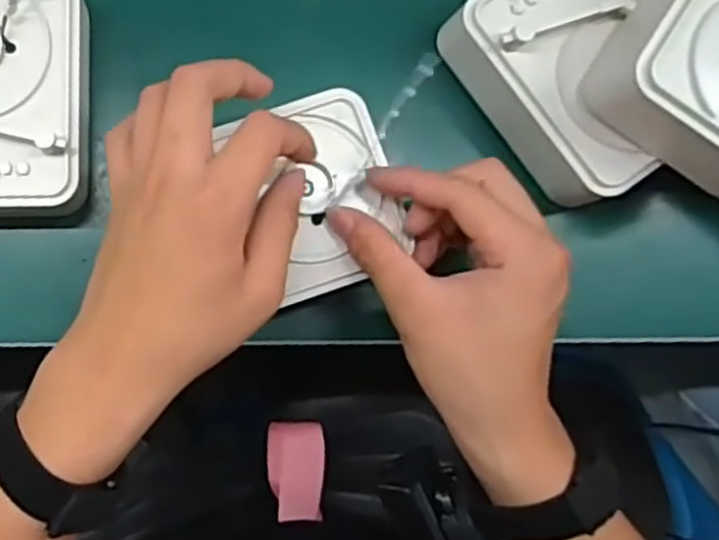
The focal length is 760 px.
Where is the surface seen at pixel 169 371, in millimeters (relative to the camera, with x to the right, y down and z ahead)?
(-79, 42, 307)

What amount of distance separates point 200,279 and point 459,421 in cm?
13.8

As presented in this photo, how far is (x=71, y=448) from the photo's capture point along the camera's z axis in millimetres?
302

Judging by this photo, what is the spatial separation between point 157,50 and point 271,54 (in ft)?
0.220

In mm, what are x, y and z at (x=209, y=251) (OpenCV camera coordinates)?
(-62, -7, 303)

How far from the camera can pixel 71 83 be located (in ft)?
1.179

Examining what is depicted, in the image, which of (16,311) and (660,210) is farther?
(660,210)

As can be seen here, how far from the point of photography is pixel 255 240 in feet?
1.085

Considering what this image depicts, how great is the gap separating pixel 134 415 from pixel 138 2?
24.2 cm

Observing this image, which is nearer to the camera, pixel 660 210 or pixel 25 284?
pixel 25 284

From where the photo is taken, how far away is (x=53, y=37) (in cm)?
35.7

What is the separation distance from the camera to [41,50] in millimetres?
358

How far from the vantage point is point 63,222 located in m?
0.402

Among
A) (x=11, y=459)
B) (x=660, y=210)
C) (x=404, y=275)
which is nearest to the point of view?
(x=11, y=459)

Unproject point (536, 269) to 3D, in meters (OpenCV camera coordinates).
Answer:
(0.072, -0.002, 0.354)

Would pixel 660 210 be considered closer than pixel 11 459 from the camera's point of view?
No

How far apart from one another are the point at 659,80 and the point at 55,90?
28.3 centimetres

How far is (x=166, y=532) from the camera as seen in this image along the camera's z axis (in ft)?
1.643

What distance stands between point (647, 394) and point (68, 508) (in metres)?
0.531

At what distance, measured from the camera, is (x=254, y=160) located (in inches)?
12.30

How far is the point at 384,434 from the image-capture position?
0.601m

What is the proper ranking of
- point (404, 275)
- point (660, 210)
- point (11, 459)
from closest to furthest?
point (11, 459), point (404, 275), point (660, 210)

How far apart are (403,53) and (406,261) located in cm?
14.6
